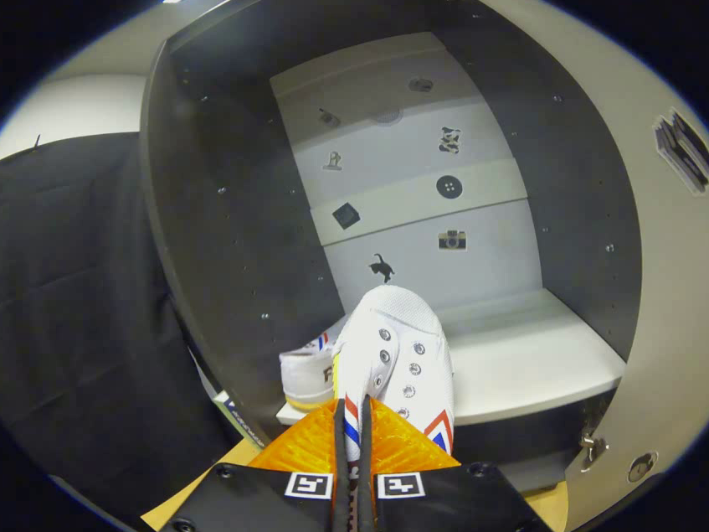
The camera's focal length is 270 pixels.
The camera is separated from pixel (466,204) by 374 mm.
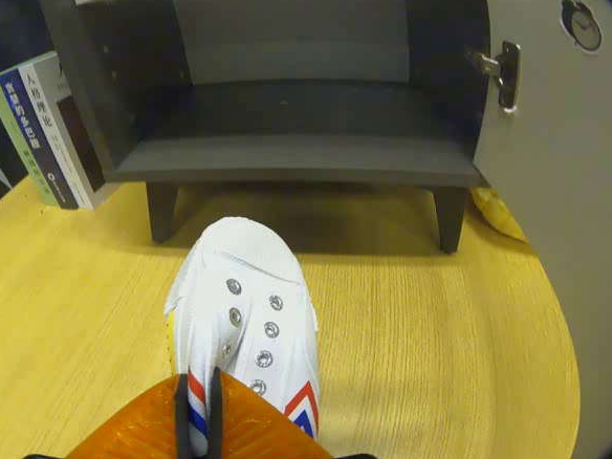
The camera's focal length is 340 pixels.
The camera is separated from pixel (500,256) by 340 mm.
